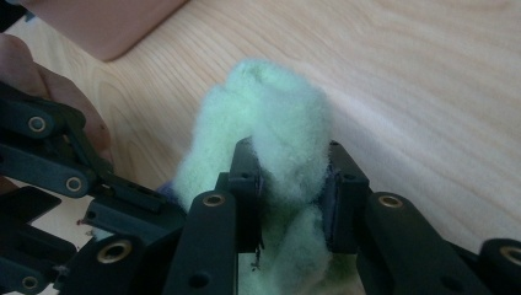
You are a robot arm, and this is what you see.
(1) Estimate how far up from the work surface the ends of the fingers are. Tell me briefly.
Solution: The drop is 3.5 cm.
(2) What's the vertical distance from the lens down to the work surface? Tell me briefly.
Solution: The camera is at 13.5 cm.
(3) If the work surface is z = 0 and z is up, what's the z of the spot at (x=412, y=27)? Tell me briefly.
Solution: Its height is 0.0 cm.
